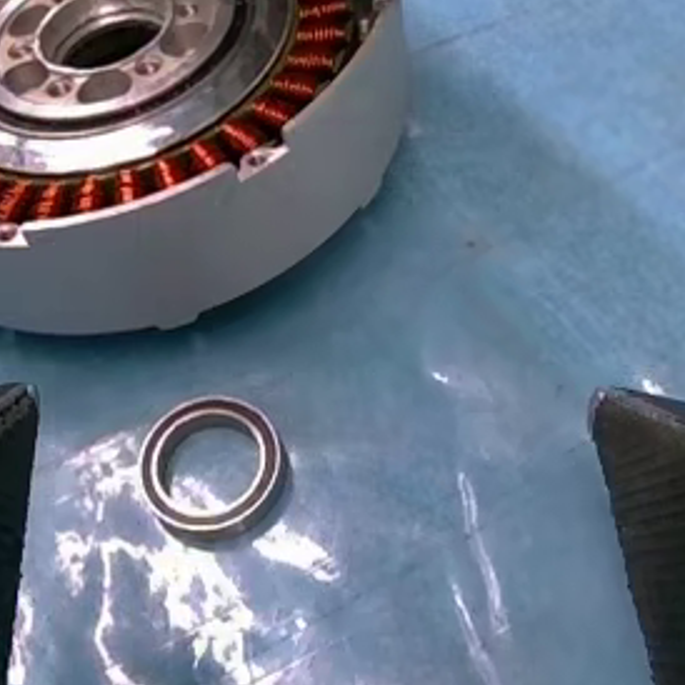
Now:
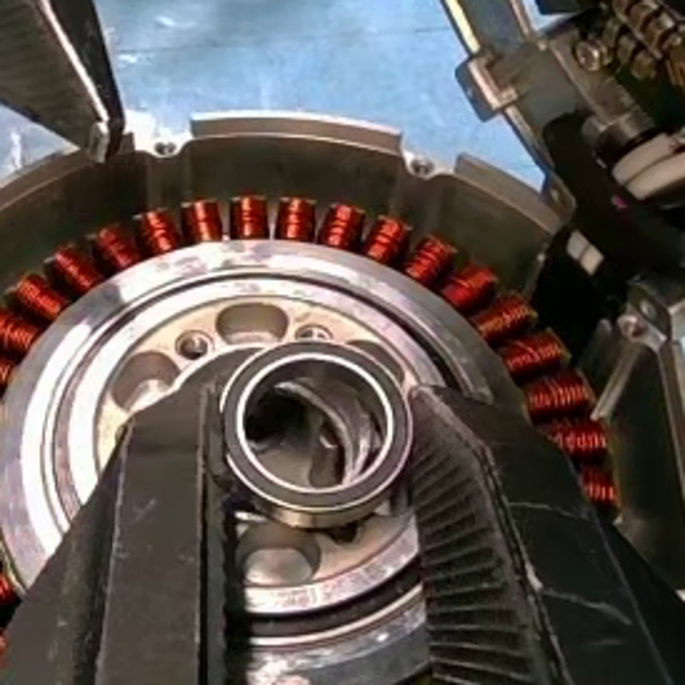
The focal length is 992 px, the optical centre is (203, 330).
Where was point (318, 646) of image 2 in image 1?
[171, 107]
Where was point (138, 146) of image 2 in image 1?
out of view
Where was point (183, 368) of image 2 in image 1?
[44, 24]
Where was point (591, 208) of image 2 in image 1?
out of view
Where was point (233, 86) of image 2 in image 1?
out of view
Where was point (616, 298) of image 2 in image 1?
out of view
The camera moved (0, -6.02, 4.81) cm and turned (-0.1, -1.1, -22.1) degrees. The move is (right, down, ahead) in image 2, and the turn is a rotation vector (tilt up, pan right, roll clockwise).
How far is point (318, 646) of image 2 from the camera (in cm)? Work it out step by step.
In image 1: (171, 107)
Lens distortion: small
Without the rotation = (171, 107) rotated by (0.1, 1.1, 22.1) degrees = (276, 113)
Parallax in y = 113 - 646 = -533 px
Pixels from centre = 113 - 330 = -217 px
Depth = (focal length × move down - pixels from centre × move ahead) / parallax = (992 × (-6.02) - (-217) × 4.81) / (-533) = (-5971.84 - (-1043.77)) / (-533) = -4928.07 / (-533) = 9.2 cm
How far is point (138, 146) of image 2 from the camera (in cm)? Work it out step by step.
In image 1: out of view, so can't triangulate
Depth ≈ 12.8 cm
